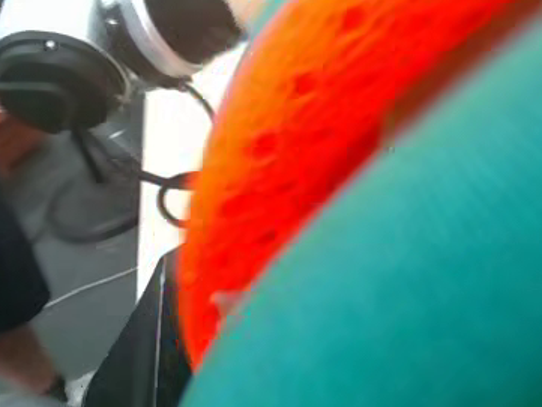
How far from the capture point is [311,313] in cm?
5.9

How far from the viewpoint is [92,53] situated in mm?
256

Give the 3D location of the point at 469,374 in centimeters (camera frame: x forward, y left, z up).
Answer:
(5.4, -1.7, -1.5)

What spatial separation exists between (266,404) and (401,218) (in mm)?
23

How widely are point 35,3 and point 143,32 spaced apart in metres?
0.052

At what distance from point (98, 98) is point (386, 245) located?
0.776ft

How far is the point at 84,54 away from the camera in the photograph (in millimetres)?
255

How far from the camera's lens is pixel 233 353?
0.063 m

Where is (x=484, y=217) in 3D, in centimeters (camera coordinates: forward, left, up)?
(5.5, -1.9, -0.1)

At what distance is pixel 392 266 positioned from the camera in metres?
0.057

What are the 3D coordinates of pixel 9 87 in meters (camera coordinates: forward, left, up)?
(0.263, 0.121, 0.054)

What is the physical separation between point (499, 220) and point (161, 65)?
0.230 meters

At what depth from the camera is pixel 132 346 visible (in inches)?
2.85

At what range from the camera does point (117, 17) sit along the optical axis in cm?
25.3

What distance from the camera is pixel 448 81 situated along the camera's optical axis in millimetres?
66

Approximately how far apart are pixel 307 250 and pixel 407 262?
0.037 ft

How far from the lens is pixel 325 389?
57 mm
